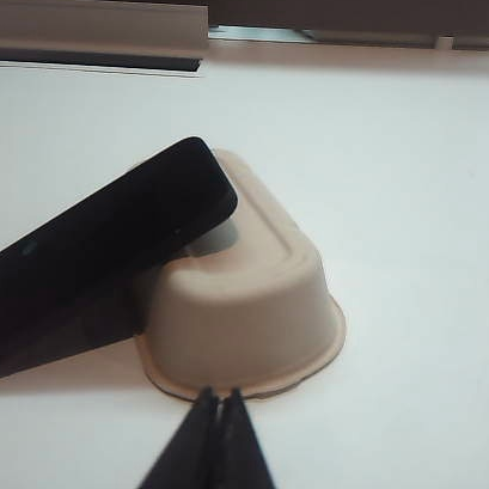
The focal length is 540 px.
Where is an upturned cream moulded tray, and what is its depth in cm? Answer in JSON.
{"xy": [242, 297], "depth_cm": 25.6}
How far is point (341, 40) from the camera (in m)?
0.77
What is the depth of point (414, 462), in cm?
24.1
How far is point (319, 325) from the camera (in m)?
0.29
